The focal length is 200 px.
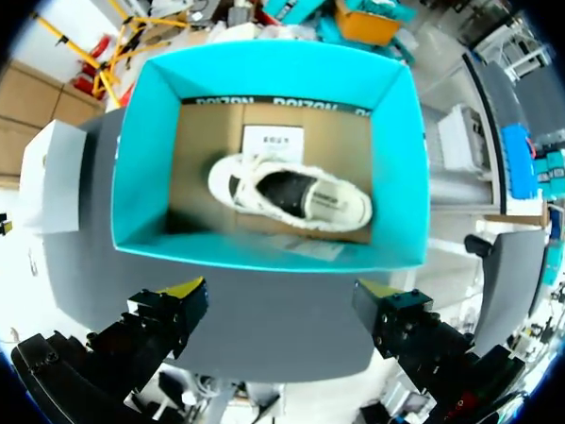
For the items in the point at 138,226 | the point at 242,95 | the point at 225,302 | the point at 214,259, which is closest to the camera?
the point at 214,259

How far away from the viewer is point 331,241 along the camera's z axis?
331 mm

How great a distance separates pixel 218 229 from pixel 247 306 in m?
0.16

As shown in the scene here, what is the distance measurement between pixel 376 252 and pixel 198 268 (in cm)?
31.4

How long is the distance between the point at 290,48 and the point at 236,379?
2.157 feet

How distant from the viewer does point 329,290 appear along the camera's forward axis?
13.79 inches

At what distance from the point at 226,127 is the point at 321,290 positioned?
0.35 metres

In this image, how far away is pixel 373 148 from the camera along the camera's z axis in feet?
1.12

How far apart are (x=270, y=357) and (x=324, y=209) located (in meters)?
0.34

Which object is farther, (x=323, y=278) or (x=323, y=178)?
(x=323, y=278)

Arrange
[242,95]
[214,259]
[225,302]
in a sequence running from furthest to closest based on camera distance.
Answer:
1. [225,302]
2. [242,95]
3. [214,259]

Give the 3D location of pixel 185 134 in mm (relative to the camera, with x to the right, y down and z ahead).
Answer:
(-189, -151, 337)

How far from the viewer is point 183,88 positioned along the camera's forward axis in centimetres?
28.1

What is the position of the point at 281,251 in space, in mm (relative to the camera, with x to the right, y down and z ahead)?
(-1, 49, 243)

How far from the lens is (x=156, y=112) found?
254 mm

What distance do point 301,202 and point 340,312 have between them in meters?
0.25

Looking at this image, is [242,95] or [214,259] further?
[242,95]

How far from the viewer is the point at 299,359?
1.158 ft

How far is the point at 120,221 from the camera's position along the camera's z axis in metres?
0.20

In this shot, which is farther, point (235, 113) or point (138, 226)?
point (235, 113)

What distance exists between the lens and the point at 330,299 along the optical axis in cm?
35.1

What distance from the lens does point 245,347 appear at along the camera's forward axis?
35.1 cm

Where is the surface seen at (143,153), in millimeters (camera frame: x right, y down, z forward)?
(-214, -90, 245)
